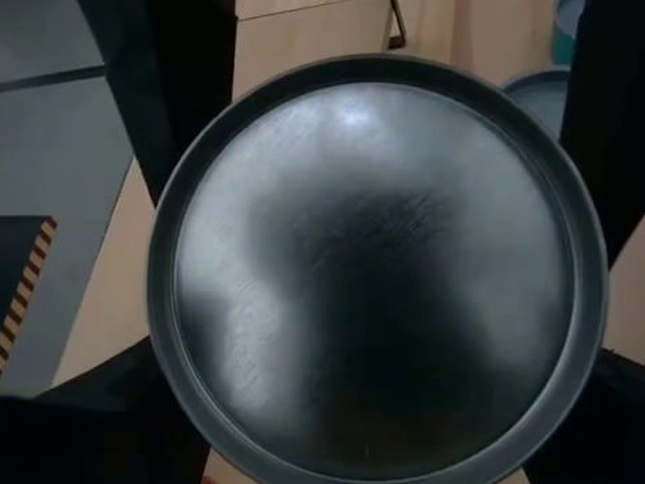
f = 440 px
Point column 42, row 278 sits 1.697 meters from the camera.
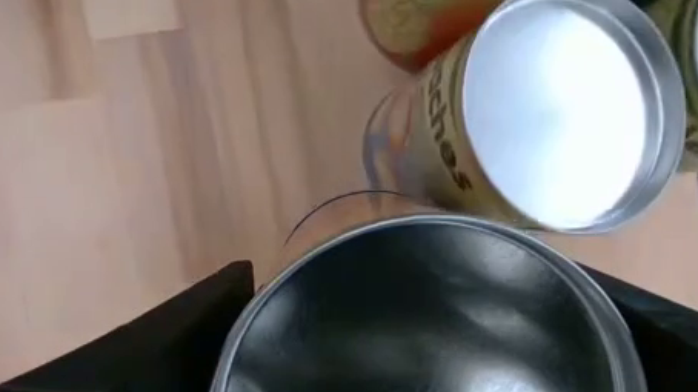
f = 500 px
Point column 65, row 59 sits 0.236 meters from the camera.
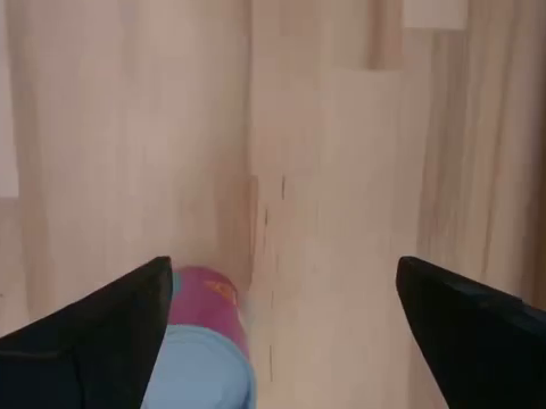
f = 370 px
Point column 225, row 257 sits 0.226 meters from the camera.
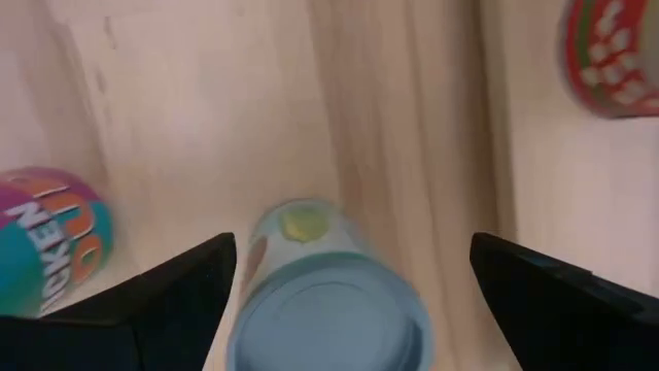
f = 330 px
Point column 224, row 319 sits 0.176 meters from the camera.
